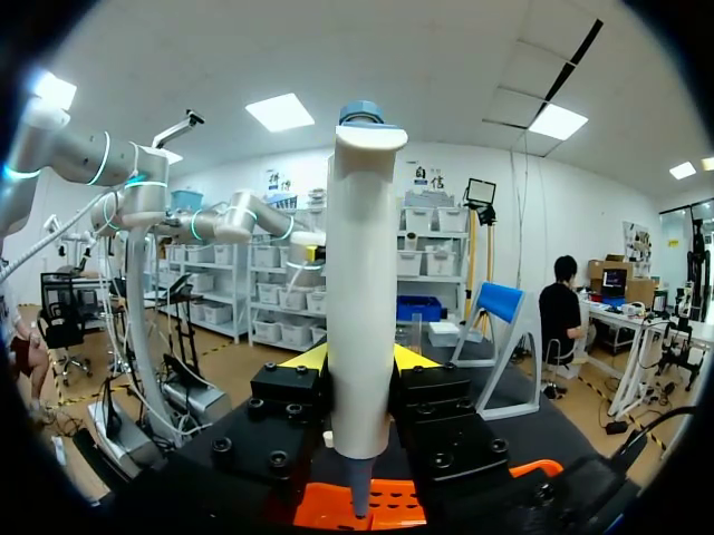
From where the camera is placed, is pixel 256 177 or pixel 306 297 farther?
pixel 256 177

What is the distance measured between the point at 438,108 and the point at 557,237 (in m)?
2.23

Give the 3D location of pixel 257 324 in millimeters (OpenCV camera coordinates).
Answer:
(-1193, 738, 2433)

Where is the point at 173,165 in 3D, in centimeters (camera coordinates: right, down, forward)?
(-338.7, -170.7, 296.5)

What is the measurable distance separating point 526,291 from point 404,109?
2337 mm

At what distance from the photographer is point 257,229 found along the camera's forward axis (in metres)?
2.53

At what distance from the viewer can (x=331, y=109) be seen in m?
2.10

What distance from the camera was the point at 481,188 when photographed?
1821mm

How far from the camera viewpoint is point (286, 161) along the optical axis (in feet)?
9.97

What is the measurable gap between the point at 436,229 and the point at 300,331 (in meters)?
1.75

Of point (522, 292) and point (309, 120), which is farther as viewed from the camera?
point (309, 120)

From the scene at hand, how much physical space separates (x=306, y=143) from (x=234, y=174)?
1.35 meters

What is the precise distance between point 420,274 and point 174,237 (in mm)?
2001

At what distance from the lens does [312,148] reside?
296.8cm

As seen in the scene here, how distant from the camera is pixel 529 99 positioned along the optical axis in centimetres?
139.3

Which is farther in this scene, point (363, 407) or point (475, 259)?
point (475, 259)

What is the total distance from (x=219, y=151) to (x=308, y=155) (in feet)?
4.77

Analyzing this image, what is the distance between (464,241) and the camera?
93.60 inches

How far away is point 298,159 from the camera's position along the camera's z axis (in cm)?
300.3

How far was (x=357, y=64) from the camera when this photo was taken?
1.40m

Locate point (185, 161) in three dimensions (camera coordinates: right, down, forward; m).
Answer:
(-3.004, -1.696, 2.921)

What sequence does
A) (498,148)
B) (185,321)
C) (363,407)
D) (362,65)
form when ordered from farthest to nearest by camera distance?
(185,321) > (498,148) > (362,65) > (363,407)

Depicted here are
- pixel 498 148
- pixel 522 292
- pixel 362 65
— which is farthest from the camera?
pixel 498 148
